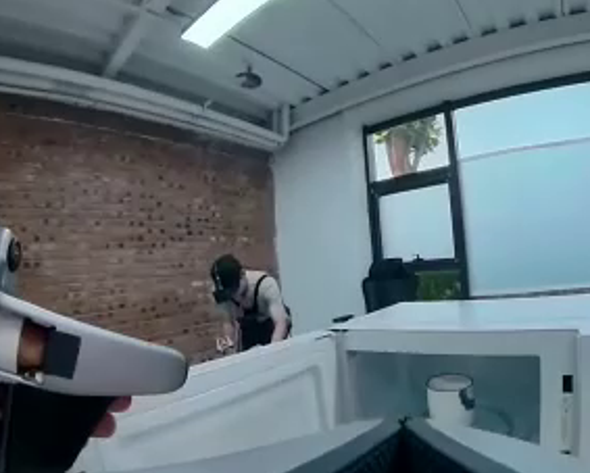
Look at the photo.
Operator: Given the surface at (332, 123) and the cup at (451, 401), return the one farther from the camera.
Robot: surface at (332, 123)
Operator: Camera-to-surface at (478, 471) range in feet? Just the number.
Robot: 0.2
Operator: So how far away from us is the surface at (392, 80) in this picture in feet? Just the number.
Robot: 8.4
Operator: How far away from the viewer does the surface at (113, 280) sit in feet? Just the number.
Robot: 8.5
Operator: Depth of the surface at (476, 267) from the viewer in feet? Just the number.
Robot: 7.4
